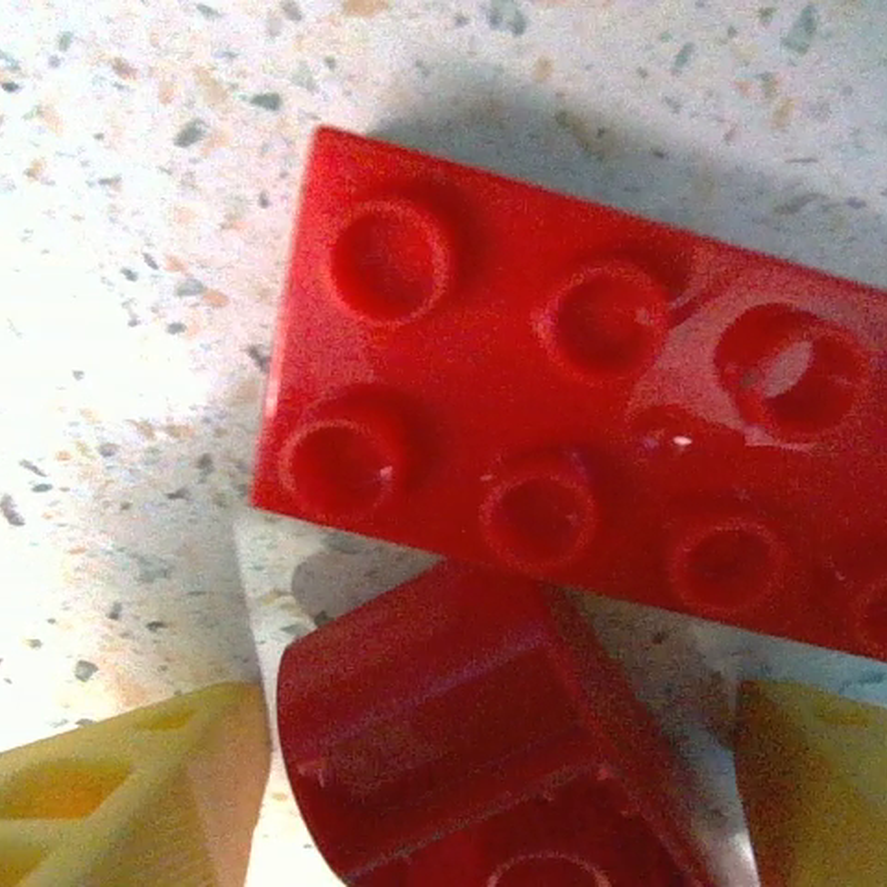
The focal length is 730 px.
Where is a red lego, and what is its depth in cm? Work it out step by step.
Pixel: (531, 379)
Edges: (606, 591), (702, 238)
Size in the image = sqrt((702 - 606)**2 + (591 - 238)**2) = 366 px
Physical size ~ 3.0 cm
Depth = focal length * physical size / size in the image = 730 * 3.0 / 366 = 6.0 cm
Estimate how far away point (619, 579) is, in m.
0.063
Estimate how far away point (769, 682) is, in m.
0.087
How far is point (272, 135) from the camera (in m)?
0.068
